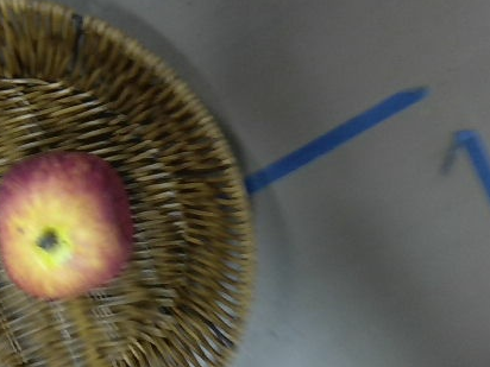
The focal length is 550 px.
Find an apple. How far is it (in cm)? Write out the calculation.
Location: (62, 203)
Edge pixels: (52, 153), (75, 294)
Apparent size = √((75 − 52)² + (294 − 153)²) = 143 px
Actual size ≈ 6.5 cm
Distance = focal length × actual size ÷ apparent size = 550 × 6.5 ÷ 143 = 25.0 cm
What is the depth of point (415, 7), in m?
0.286
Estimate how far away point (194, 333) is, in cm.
30.0
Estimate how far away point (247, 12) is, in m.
0.286
